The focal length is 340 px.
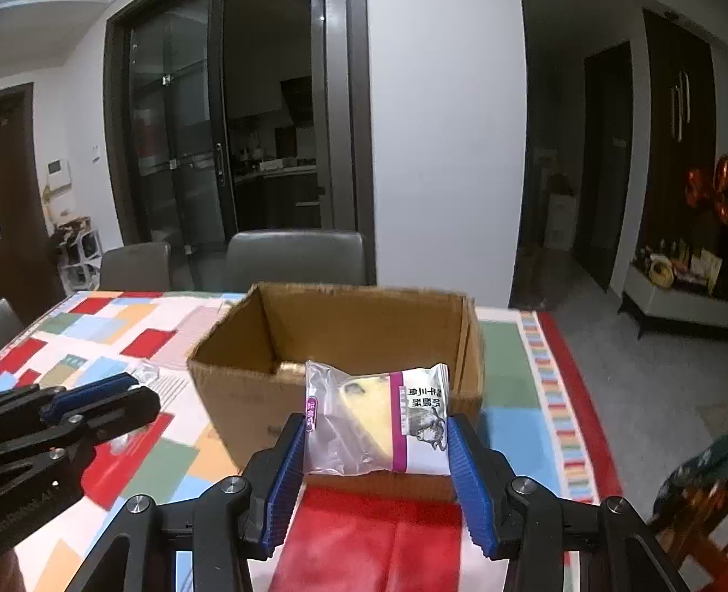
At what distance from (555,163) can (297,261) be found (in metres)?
3.356

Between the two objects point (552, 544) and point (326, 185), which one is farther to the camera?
point (326, 185)

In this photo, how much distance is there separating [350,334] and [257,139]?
3.966 metres

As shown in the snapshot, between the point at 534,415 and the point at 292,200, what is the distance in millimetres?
3447

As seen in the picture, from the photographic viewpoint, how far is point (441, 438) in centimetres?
10.5

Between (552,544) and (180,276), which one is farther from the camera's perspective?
(180,276)

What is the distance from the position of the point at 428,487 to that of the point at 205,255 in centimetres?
183.7

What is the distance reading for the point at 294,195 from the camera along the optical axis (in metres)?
3.423

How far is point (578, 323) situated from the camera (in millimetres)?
1868

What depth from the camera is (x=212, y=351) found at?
0.926ft

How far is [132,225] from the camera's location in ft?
5.611

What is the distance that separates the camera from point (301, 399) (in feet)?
0.746

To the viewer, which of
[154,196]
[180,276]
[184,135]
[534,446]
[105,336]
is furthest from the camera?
[180,276]

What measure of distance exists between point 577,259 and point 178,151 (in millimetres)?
3462

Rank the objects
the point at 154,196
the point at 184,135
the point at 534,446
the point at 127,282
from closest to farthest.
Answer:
the point at 534,446 → the point at 127,282 → the point at 184,135 → the point at 154,196

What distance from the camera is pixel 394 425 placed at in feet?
0.350

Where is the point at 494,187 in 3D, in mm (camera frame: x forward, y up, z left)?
(1201, 432, -504)

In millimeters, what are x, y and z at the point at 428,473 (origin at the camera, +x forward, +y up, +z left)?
(103, -61, -22)

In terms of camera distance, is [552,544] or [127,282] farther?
[127,282]

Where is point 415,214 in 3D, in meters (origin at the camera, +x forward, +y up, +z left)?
(1.325, 0.331, -0.204)

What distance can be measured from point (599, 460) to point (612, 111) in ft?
9.812

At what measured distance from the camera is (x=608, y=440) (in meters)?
1.047

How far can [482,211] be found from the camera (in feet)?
4.118
